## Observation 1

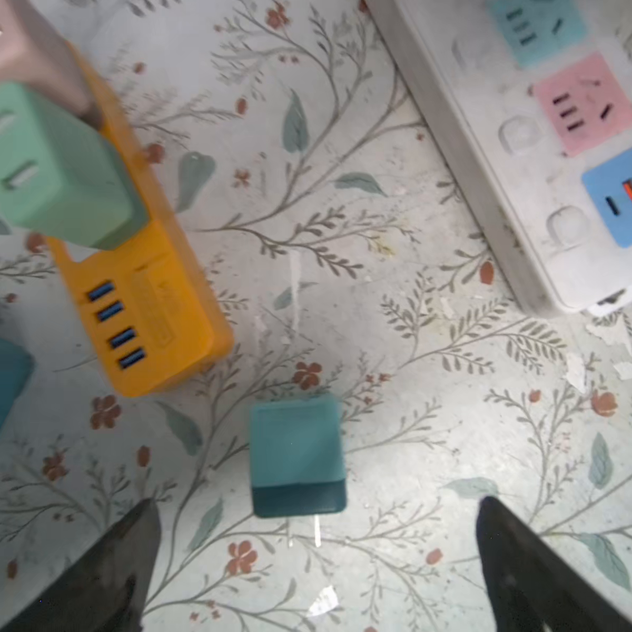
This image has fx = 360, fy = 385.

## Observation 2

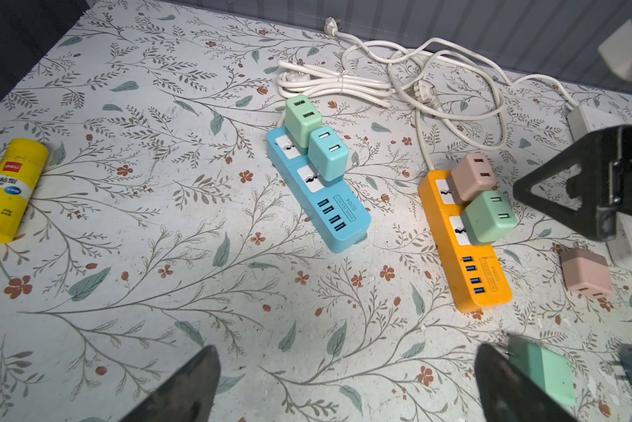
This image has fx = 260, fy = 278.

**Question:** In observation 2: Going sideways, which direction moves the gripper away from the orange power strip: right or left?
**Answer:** left

